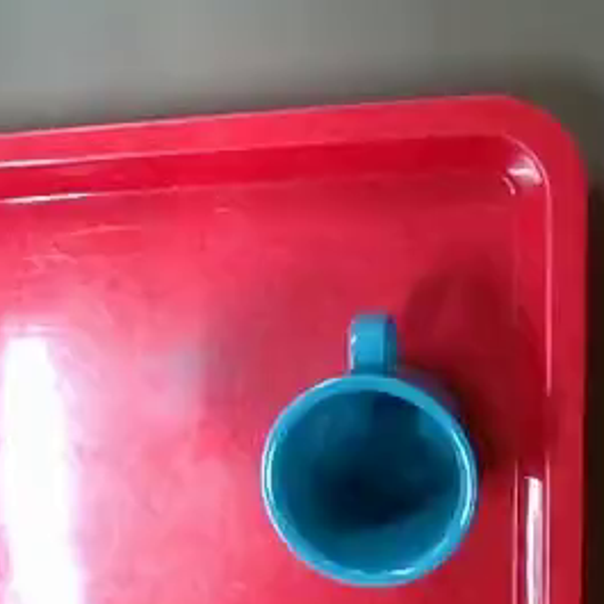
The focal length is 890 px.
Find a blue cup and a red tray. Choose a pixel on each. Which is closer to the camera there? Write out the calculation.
Blue cup: pixel (365, 477), depth ≈ 37.2 cm
Red tray: pixel (85, 447), depth ≈ 41.1 cm
Depths: 37.2 < 41.1
Closer to the camera: blue cup
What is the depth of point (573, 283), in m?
0.32
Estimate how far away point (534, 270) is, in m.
0.33
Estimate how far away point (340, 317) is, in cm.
37.0
